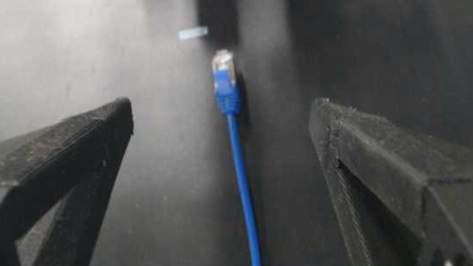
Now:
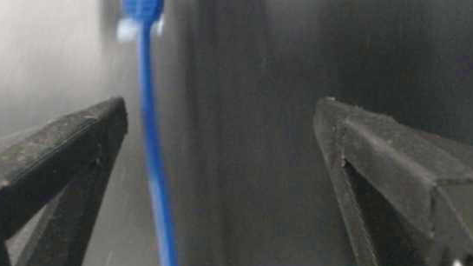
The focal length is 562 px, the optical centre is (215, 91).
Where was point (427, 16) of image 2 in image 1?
[384, 20]
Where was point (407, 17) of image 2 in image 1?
[370, 22]
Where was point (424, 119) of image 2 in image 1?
[384, 86]
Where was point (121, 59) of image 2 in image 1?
[176, 55]
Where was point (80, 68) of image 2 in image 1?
[148, 62]
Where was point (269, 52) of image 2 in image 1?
[277, 47]
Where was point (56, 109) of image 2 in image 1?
[131, 88]
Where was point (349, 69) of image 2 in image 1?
[331, 55]
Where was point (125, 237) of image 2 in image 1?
[177, 171]
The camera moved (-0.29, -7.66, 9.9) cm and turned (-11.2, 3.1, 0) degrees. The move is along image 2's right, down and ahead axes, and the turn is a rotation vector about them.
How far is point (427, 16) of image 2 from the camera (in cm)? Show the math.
Match in image 1: (384, 20)
Lens distortion: small
Corrected for the turn = (384, 20) rotated by (11.2, -3.1, 0) degrees = (358, -94)
Disparity in y = -94 - 16 = -110 px
Pixels from centre = -94 - 91 = -185 px
Depth = (focal length * move down - pixels from centre * move ahead) / disparity = (562 * (-7.66) - (-185) * 9.9) / (-110) = (-4304.92 - (-1831.5)) / (-110) = -2473.42 / (-110) = 22.5 cm
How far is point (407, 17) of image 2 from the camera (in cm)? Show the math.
Match in image 1: (370, 22)
Lens distortion: small
Corrected for the turn = (370, 22) rotated by (11.2, -3.1, 0) degrees = (344, -92)
Disparity in y = -92 - 17 = -109 px
Pixels from centre = -92 - 91 = -183 px
Depth = (focal length * move down - pixels from centre * move ahead) / disparity = (562 * (-7.66) - (-183) * 9.9) / (-109) = (-4304.92 - (-1811.7)) / (-109) = -2493.22 / (-109) = 22.9 cm
